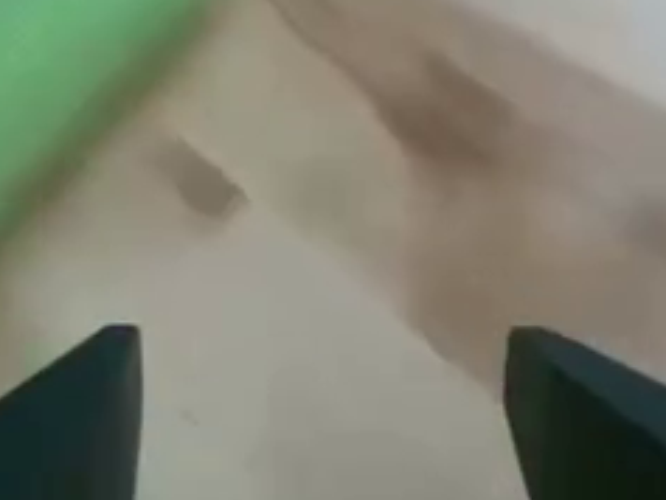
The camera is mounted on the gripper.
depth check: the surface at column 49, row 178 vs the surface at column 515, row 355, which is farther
The surface at column 49, row 178
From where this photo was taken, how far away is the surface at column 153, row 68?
18.1 cm
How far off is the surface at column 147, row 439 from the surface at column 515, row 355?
7.8 cm
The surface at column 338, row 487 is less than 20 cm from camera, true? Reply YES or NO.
YES
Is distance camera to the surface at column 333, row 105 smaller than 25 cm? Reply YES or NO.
YES
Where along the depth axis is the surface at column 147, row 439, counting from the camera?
15.9 cm
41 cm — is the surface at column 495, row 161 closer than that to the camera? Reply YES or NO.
YES
